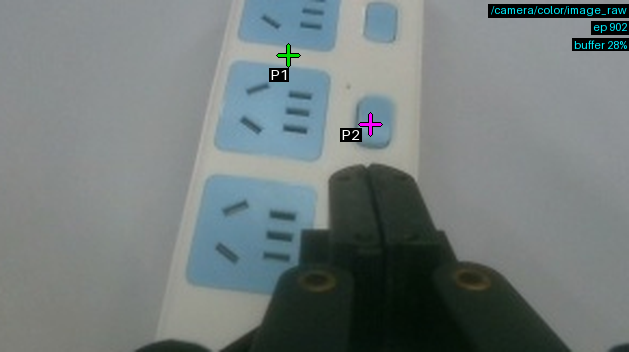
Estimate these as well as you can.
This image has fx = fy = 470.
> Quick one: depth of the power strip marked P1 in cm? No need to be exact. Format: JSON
{"answer_cm": 17}
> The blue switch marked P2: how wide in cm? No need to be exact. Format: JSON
{"answer_cm": 1}
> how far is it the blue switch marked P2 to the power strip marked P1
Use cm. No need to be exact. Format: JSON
{"answer_cm": 4}
